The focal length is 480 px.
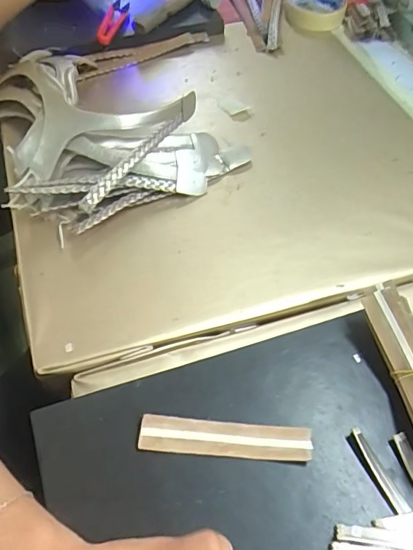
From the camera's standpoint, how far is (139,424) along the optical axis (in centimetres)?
33.7

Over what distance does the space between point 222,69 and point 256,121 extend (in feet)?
0.373

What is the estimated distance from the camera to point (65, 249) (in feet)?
1.516

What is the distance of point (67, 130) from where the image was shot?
18.96 inches

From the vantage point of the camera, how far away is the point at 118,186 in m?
0.475

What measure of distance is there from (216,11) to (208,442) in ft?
1.960

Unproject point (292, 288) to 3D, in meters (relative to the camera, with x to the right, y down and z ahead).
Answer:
(0.080, 0.013, 0.444)

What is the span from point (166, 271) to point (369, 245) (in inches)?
7.85

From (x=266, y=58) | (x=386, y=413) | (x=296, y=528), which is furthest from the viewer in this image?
(x=266, y=58)

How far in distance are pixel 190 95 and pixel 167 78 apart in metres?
0.110

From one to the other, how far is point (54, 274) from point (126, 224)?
0.086 m

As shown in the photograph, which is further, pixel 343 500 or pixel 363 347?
pixel 363 347

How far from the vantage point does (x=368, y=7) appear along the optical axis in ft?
2.198

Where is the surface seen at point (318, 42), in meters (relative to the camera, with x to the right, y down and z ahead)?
(0.160, -0.330, 0.693)

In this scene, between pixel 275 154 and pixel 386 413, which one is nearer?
pixel 386 413

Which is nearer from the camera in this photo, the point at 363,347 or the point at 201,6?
the point at 363,347

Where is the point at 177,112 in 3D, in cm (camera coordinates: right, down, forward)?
(-3.1, -17.0, 51.1)

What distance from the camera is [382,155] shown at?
54.0 centimetres

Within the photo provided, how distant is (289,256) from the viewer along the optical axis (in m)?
0.460

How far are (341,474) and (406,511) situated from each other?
4.7 cm

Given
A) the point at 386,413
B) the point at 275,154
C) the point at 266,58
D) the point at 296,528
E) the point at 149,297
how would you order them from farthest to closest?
the point at 266,58 → the point at 275,154 → the point at 149,297 → the point at 386,413 → the point at 296,528

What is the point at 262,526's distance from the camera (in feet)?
1.000

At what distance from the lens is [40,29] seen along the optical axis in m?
0.641
